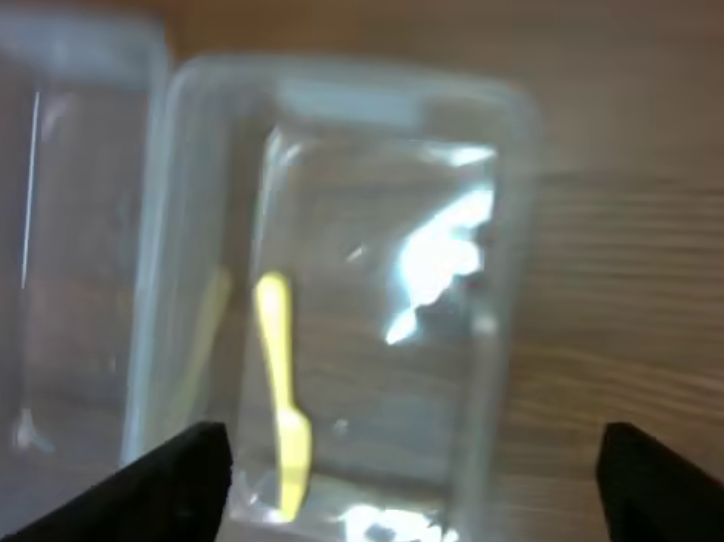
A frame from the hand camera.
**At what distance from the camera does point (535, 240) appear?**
12.7 inches from the camera.

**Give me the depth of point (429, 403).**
Roughly 13.5 inches from the viewpoint.

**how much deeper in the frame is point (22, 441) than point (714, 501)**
It's 14.3 inches farther away.

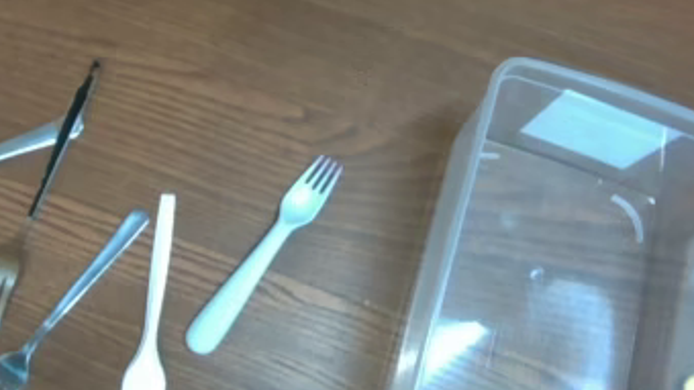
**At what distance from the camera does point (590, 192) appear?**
20.2 inches from the camera.

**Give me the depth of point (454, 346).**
Roughly 18.1 inches from the viewpoint.

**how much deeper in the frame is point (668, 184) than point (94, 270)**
It's 2.7 inches farther away.

